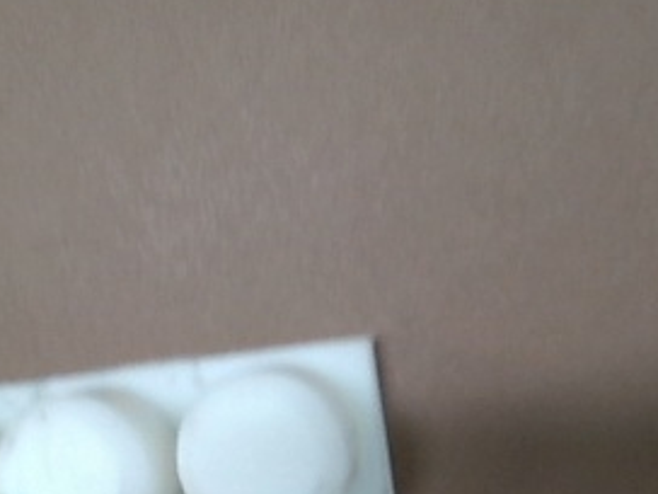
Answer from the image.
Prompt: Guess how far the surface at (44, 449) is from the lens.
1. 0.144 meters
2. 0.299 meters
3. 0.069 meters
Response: 1. 0.144 meters

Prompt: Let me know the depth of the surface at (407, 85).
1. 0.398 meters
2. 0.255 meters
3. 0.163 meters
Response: 3. 0.163 meters

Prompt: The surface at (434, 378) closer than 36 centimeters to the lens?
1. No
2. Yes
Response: 2. Yes

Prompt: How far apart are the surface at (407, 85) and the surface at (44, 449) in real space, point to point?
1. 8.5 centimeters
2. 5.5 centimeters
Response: 1. 8.5 centimeters

